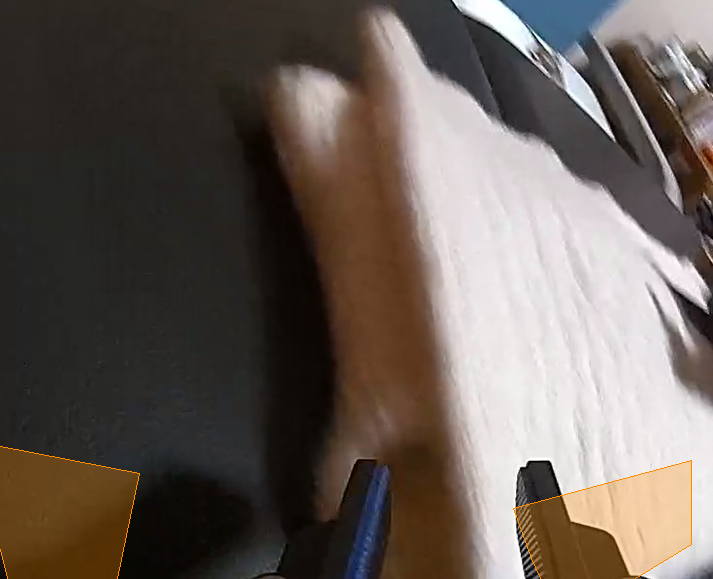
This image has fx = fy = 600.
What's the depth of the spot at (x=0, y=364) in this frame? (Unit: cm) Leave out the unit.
12.2
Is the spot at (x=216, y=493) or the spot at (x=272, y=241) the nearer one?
spot at (x=216, y=493)
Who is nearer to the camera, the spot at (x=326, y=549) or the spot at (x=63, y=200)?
spot at (x=326, y=549)
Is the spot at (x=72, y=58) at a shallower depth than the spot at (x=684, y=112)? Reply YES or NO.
YES
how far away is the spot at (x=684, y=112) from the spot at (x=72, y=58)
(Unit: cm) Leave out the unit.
166.1
